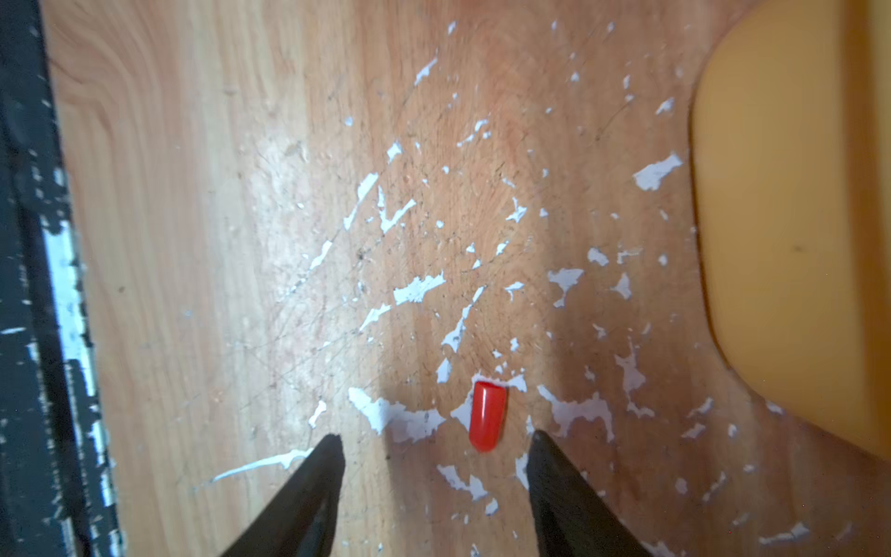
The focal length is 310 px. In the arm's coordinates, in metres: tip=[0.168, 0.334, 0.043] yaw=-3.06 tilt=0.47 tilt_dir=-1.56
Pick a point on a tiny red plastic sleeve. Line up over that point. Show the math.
Tiny red plastic sleeve: pixel (487, 416)
Spot straight below the gripper: (435, 406)
Gap right in the picture ≈ 0.021 m
Gap up in the picture ≈ -0.003 m
Picture right, in the arm's axes = (cos(yaw), sin(yaw)) = (cos(-3.06), sin(-3.06)) = (-0.997, -0.082)
Picture up, in the arm's axes = (-sin(yaw), cos(yaw)) = (0.082, -0.997)
Move = gap right * picture right + gap up * picture up = 0.021 * (-0.997, -0.082) + (-0.003) * (0.082, -0.997) = (-0.021, 0.001) m
New position = tip + move = (0.168, 0.334) + (-0.021, 0.001) = (0.147, 0.335) m
Length of the move = sqrt((-0.021)^2 + 0.001^2) = 0.021 m
Lined up to begin with (within 0.02 m)? 0.021 >= 0.02, so no
